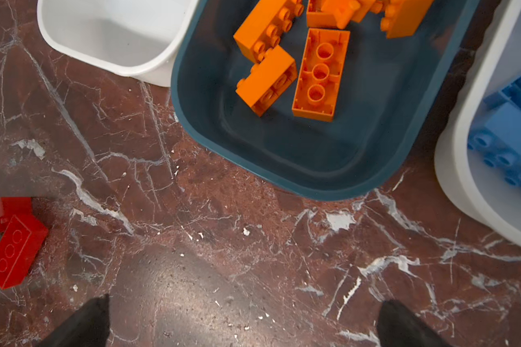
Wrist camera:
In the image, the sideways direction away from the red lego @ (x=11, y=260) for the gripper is right.
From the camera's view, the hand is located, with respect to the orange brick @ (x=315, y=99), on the left.
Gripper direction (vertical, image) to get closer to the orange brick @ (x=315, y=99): up.
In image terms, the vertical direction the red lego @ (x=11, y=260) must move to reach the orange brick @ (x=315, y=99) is up.
